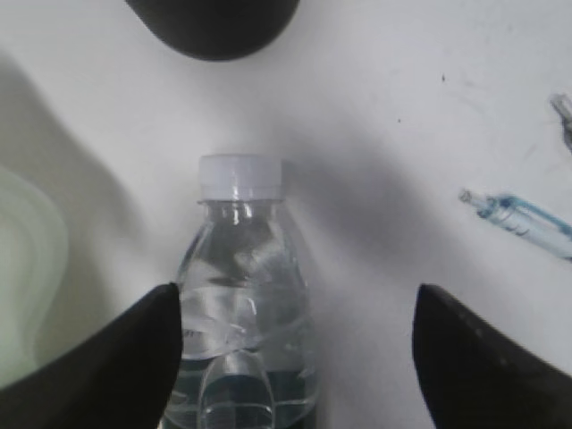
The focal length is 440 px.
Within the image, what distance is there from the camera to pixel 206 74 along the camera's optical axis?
19.7 cm

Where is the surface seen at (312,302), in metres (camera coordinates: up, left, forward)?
(-0.048, -0.012, 0.204)

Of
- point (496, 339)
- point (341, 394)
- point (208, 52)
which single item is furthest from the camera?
point (341, 394)

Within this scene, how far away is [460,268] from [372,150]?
69mm

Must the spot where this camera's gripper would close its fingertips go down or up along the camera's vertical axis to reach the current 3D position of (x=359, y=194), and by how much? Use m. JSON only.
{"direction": "up", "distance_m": 0.037}

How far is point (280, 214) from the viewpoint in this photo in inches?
7.92

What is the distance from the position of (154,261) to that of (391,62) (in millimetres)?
140

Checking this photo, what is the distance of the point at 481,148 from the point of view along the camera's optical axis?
20.4 cm

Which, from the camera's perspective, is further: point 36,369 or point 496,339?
point 36,369

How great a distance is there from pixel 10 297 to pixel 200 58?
134 millimetres

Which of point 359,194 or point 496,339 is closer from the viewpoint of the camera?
point 496,339

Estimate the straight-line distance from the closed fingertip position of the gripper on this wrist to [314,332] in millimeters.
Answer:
89

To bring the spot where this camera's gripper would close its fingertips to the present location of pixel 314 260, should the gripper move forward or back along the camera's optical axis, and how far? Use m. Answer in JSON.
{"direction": "forward", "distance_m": 0.083}

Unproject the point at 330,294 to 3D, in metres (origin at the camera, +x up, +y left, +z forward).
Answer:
(-0.045, -0.020, 0.204)

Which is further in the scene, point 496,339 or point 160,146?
point 160,146

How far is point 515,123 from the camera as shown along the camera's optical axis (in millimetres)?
204

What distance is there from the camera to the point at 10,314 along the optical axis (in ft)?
0.64

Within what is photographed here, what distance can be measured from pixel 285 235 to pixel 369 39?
0.10 metres

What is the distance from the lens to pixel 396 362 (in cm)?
20.8

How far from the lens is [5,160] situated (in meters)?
0.19

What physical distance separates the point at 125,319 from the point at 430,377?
0.07m

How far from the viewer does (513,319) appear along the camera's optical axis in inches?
8.24

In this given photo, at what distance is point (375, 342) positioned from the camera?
20.7 cm

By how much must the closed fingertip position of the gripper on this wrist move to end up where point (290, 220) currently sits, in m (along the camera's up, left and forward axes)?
(0.025, 0.001, 0.082)

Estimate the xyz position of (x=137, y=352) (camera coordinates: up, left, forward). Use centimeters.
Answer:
(-3.2, 3.1, 9.1)

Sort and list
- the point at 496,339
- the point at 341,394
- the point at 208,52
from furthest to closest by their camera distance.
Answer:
1. the point at 341,394
2. the point at 208,52
3. the point at 496,339

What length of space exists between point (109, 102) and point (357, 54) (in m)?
0.11
